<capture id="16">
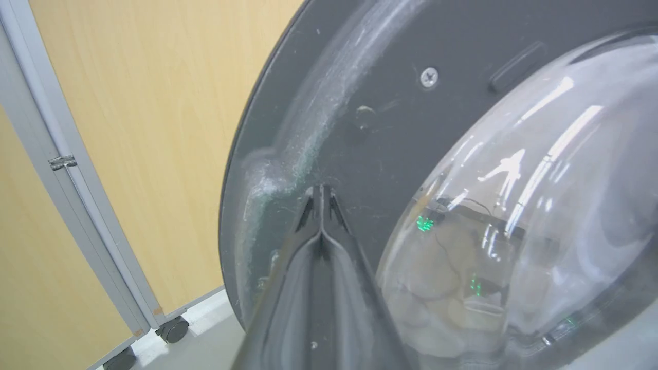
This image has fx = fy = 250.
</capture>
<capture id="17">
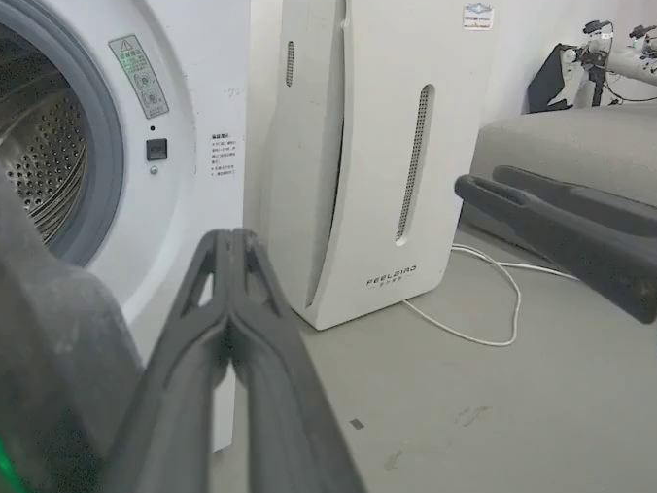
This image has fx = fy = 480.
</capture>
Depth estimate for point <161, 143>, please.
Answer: 0.452 meters
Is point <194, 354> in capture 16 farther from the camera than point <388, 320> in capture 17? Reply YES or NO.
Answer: NO
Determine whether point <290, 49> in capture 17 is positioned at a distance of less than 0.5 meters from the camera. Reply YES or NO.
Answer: NO
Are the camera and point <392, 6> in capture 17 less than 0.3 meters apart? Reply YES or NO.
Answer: NO
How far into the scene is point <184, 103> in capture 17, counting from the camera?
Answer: 0.445 meters
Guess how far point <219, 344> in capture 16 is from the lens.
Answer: 0.612 meters
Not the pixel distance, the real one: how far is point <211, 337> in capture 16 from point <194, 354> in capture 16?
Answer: 0.049 meters
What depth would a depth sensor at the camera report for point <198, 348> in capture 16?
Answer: 0.601 meters
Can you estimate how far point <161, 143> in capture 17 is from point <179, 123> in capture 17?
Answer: 0.027 meters
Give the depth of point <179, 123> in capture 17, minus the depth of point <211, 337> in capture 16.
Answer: -0.172 meters
